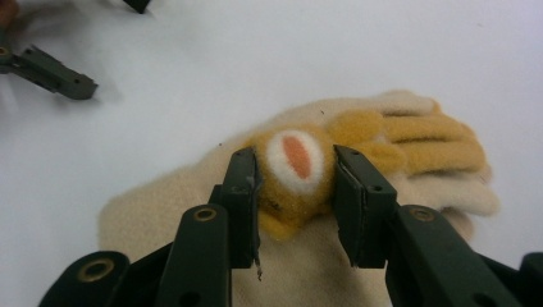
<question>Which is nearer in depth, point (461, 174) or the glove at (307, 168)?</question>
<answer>glove at (307, 168)</answer>
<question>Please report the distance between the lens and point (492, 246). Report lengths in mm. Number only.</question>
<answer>148</answer>
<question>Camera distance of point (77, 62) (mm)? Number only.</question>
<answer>212</answer>
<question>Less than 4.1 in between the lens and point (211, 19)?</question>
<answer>No.</answer>
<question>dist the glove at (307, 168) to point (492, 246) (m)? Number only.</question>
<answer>0.123</answer>
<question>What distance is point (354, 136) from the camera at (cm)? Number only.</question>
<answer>13.5</answer>
